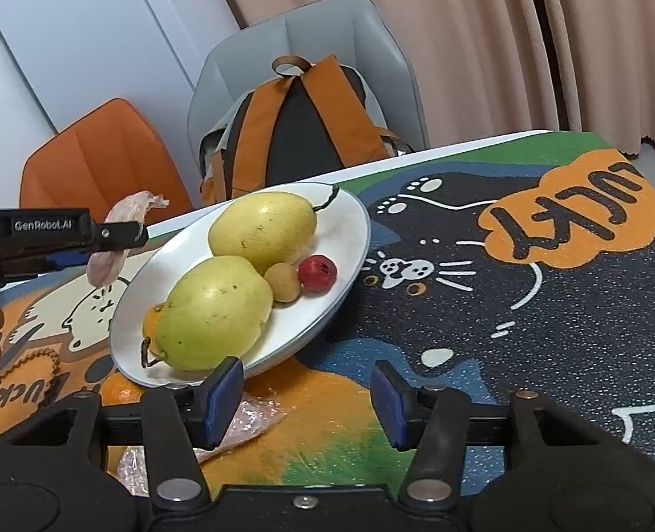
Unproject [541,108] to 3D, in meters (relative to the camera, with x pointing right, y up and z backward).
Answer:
(0.758, 0.552, -1.294)

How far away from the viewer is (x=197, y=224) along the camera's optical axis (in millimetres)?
368

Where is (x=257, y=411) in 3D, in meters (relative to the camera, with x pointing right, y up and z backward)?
(-0.038, -0.079, -0.220)

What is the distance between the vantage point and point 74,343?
0.370m

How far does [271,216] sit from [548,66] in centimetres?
135.1

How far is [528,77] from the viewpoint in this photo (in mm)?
1246

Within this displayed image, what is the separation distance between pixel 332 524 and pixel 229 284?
7.89 inches

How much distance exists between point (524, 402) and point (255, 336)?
0.187 meters

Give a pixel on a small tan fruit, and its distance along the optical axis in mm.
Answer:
(283, 283), 279 mm

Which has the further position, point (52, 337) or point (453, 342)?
point (52, 337)

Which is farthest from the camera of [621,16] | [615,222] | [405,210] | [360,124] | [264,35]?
[621,16]

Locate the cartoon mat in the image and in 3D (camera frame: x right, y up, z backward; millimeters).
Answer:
(550, 288), at (130, -13, -225)

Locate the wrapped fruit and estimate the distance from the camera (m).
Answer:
(110, 263), 0.249 m

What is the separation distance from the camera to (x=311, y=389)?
23.6cm

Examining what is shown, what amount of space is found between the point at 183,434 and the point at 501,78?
1521mm

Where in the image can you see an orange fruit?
(122, 394)

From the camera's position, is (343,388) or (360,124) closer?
(343,388)

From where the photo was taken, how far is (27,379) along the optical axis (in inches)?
13.94

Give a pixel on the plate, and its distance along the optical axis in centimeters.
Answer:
(350, 231), 29.0 centimeters

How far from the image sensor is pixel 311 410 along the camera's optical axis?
0.737 feet

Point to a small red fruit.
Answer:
(317, 272)

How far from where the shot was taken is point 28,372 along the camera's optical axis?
0.363 metres

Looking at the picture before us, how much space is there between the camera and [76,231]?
0.196 metres
